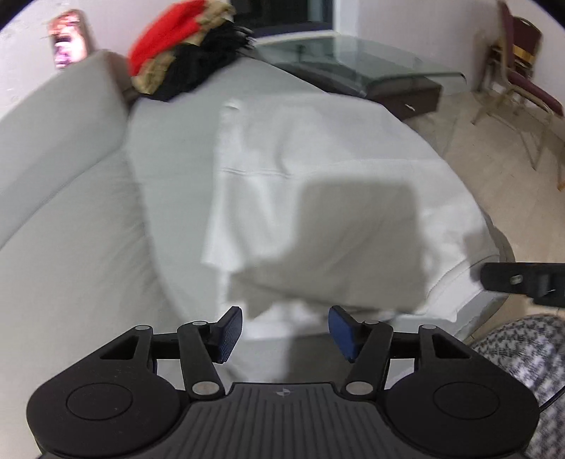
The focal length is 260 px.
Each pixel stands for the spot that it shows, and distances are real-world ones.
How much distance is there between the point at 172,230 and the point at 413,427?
0.247m

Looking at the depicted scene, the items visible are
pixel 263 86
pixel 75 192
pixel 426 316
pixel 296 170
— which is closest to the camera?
pixel 426 316

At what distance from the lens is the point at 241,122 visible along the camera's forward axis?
0.255 m

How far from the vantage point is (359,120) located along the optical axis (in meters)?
0.237

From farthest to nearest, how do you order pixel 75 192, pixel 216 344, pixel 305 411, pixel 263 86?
pixel 75 192 → pixel 263 86 → pixel 216 344 → pixel 305 411

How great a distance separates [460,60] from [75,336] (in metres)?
2.121

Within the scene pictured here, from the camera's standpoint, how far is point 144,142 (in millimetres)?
341

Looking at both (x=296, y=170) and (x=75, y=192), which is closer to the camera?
(x=296, y=170)

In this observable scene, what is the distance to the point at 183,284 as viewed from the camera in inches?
8.21

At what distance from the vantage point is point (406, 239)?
0.169 m

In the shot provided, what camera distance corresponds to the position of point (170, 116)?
329 millimetres

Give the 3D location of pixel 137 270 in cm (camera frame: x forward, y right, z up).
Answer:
(23.0, -14.5, -2.1)

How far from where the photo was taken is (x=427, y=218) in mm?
171

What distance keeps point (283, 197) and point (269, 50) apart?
2.184 feet

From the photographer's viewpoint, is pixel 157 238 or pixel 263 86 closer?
pixel 157 238

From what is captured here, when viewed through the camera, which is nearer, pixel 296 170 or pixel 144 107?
pixel 296 170

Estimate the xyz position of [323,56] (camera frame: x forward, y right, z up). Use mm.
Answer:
(547, 99, 505)

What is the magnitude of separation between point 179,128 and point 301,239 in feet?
0.801

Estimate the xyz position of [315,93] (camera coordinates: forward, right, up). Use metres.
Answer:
(0.269, 0.036, 0.183)

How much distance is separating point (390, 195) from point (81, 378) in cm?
20.6

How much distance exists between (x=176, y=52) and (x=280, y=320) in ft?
1.428

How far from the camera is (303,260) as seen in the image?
181 millimetres

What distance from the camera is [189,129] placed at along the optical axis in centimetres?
28.9
